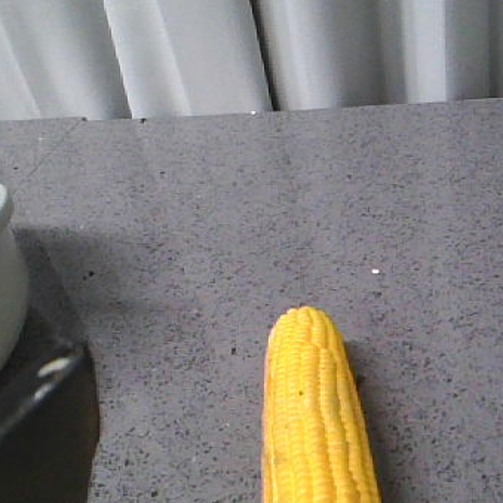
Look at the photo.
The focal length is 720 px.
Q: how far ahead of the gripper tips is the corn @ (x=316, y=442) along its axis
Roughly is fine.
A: In the pointing direction, the distance still to close between the jaws and the corn @ (x=316, y=442) is 15 centimetres.
